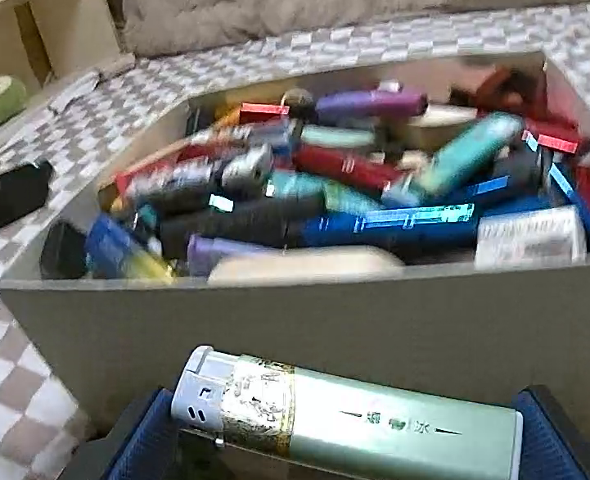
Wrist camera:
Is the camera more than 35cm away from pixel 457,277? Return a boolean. false
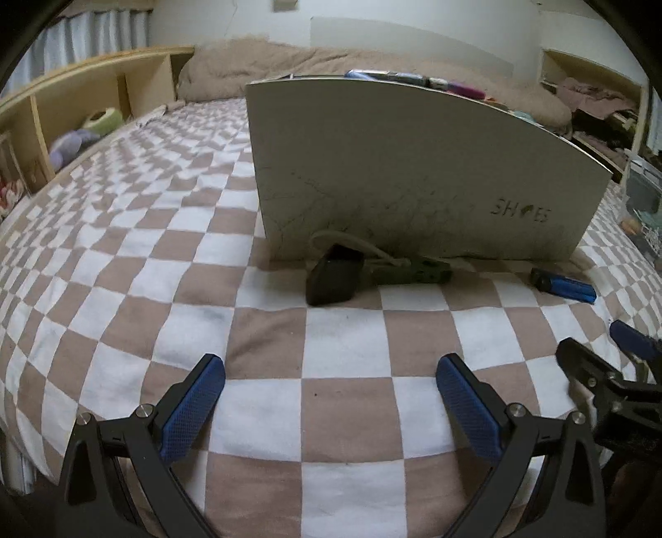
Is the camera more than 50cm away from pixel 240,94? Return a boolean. true
